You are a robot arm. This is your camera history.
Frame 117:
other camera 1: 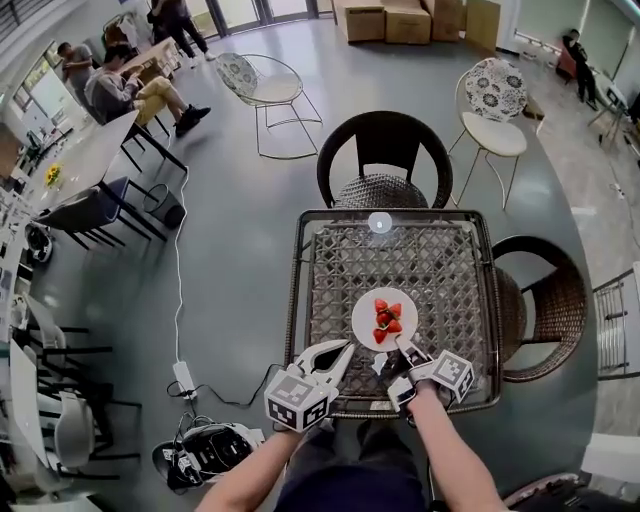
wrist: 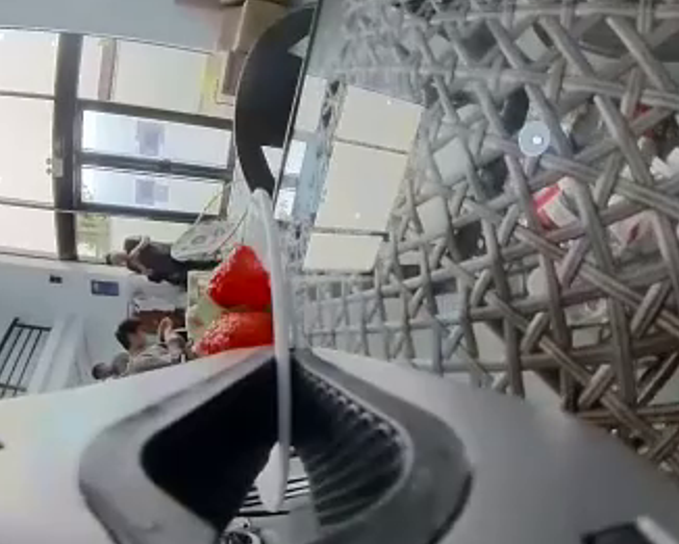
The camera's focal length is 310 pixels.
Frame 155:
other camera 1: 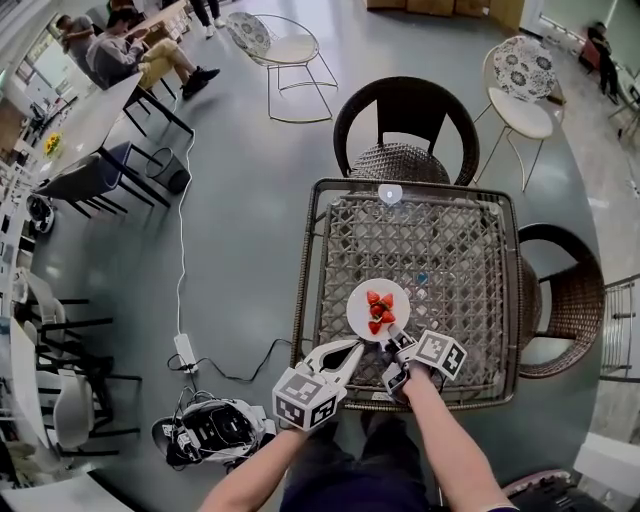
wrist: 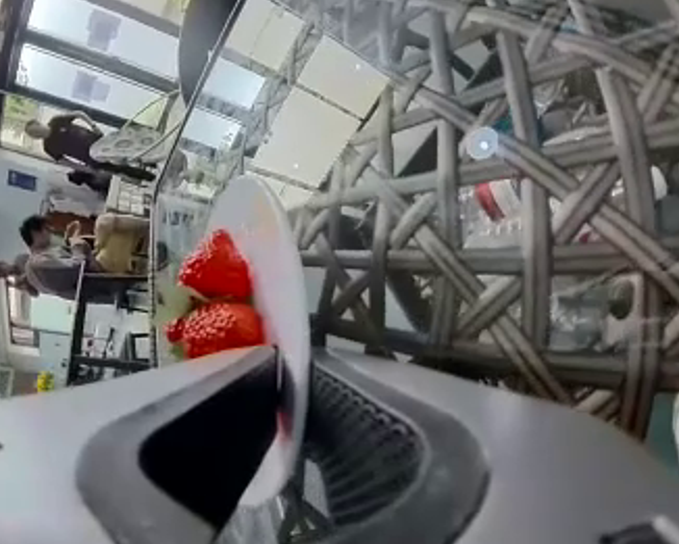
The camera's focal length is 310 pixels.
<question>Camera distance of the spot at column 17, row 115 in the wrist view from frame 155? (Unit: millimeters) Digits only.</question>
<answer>2198</answer>
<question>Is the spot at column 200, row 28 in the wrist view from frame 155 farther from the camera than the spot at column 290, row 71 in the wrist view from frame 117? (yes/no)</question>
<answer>no</answer>
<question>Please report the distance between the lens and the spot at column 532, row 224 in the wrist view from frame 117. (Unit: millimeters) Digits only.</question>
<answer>140</answer>
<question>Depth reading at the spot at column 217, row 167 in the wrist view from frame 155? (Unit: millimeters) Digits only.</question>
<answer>241</answer>
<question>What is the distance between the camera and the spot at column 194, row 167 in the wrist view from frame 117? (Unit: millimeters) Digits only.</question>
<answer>3434</answer>
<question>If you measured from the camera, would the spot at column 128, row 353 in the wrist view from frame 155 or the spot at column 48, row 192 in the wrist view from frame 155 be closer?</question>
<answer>spot at column 128, row 353 in the wrist view from frame 155</answer>
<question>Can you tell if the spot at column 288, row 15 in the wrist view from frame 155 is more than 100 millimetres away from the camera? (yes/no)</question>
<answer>yes</answer>
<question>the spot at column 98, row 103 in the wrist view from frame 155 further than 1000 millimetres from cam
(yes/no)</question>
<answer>yes</answer>
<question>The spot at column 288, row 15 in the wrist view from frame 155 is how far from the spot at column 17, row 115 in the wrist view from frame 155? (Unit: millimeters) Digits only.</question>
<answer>4422</answer>
